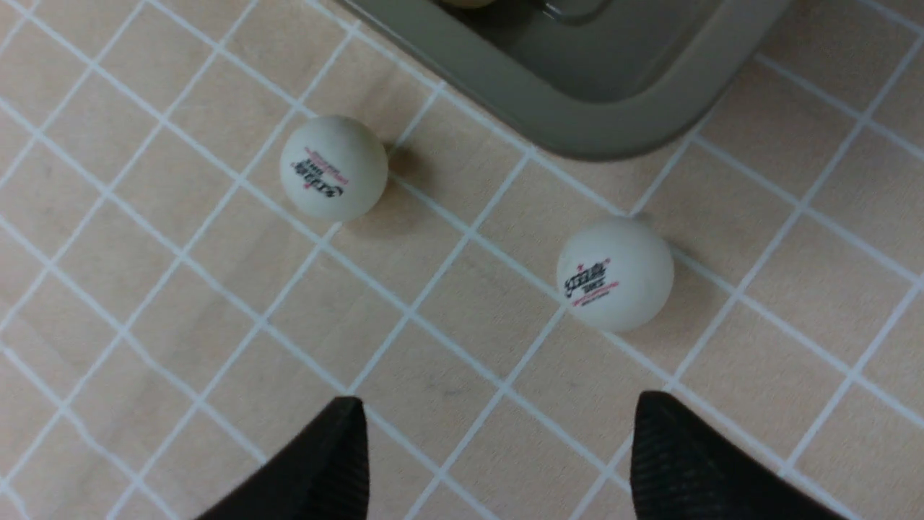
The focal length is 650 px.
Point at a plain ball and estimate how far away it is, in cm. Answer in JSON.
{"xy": [614, 261], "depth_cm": 21.3}
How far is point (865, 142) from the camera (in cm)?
24.6
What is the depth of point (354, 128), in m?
0.243
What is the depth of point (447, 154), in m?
0.269
